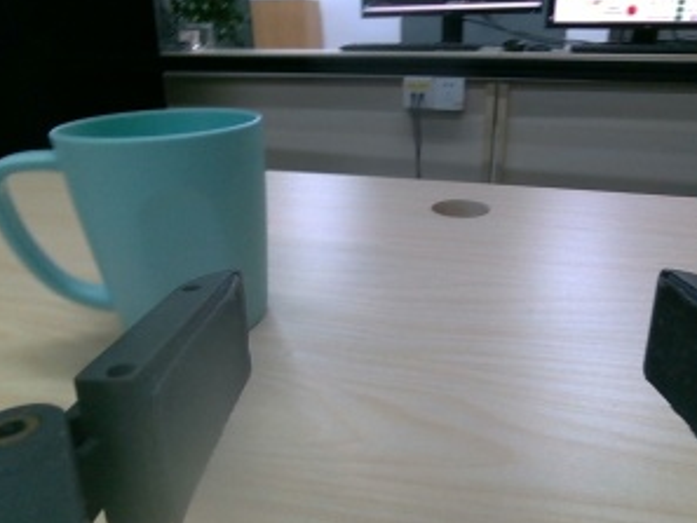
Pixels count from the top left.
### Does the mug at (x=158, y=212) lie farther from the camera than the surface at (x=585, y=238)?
Nope

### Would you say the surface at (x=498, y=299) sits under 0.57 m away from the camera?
Yep

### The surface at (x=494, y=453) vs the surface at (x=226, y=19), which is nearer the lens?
The surface at (x=494, y=453)

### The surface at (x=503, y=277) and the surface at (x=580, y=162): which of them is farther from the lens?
The surface at (x=580, y=162)

